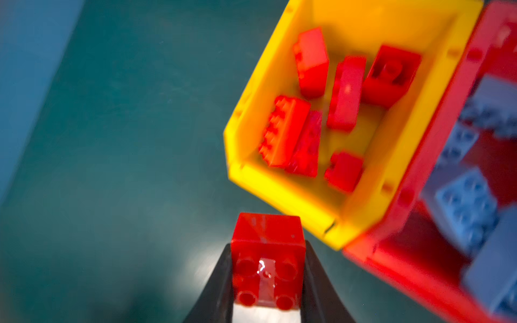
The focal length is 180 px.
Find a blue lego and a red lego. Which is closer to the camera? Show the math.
Blue lego: pixel (460, 201), depth ≈ 13.0 cm
Red lego: pixel (311, 56), depth ≈ 15.8 cm
Comparison: 13.0 < 15.8
Closer: blue lego
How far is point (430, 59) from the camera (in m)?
0.131
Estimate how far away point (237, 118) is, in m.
0.151
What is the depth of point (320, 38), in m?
0.159
